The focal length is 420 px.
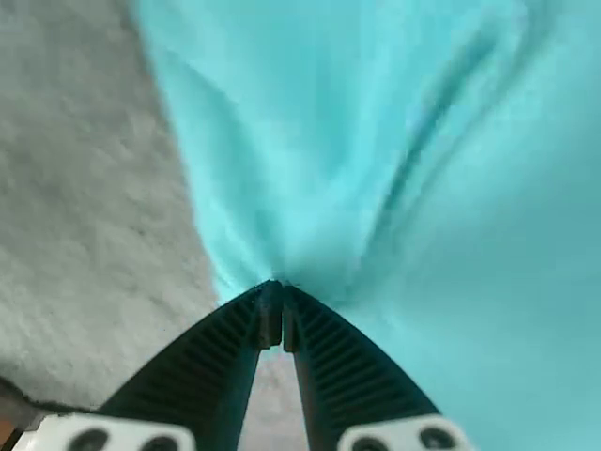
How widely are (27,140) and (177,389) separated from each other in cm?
9.5

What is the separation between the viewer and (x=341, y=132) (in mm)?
119

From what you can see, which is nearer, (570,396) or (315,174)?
(315,174)

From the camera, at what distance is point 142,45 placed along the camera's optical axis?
0.109 meters

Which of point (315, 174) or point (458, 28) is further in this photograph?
point (315, 174)

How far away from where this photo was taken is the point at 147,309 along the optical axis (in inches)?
6.81

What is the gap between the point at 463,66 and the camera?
104 mm

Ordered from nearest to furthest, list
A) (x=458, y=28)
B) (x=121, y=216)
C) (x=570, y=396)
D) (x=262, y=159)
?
(x=458, y=28) → (x=262, y=159) → (x=121, y=216) → (x=570, y=396)

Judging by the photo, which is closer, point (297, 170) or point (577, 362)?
point (297, 170)

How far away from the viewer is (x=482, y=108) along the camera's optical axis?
4.32 inches

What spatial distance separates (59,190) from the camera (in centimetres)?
14.0

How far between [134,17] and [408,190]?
0.085 m

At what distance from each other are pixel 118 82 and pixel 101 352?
5.36 inches

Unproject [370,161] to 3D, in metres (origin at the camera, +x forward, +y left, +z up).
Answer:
(0.119, -0.017, 0.018)

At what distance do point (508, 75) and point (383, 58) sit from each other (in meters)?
0.030

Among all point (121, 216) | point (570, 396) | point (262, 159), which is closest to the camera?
point (262, 159)

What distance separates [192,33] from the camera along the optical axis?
0.347ft

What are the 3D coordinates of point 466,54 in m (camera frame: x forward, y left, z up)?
(0.102, -0.038, 0.041)

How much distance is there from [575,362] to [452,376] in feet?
0.148

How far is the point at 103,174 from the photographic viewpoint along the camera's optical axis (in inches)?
5.29

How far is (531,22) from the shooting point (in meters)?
0.095

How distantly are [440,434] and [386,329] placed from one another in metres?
0.084

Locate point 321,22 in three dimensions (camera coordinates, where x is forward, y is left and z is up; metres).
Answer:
(0.101, -0.003, 0.049)
